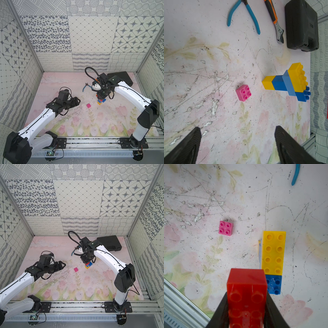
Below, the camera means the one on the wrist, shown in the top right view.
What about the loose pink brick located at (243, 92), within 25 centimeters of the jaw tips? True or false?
true
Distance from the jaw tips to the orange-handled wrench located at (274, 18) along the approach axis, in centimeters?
The orange-handled wrench located at (274, 18) is 34.3 centimeters ahead.
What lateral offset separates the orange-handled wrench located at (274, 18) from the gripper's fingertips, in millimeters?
Should be 137 millimeters to the right.
